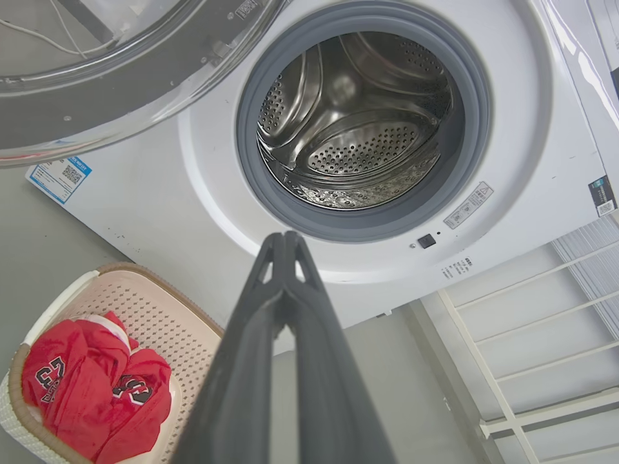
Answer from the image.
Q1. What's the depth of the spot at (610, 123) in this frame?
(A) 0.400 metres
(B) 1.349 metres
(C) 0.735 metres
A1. (A)

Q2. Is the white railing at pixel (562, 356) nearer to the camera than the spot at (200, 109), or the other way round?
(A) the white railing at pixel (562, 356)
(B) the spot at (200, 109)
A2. (B)

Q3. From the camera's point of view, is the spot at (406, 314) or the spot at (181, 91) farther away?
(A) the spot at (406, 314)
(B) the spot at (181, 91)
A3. (A)

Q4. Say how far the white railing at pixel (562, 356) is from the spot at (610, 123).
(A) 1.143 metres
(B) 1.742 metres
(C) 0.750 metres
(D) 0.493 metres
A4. (B)

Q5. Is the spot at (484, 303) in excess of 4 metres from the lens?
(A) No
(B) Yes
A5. (A)

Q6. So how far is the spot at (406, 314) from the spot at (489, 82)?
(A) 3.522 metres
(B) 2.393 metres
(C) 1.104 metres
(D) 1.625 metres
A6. (D)

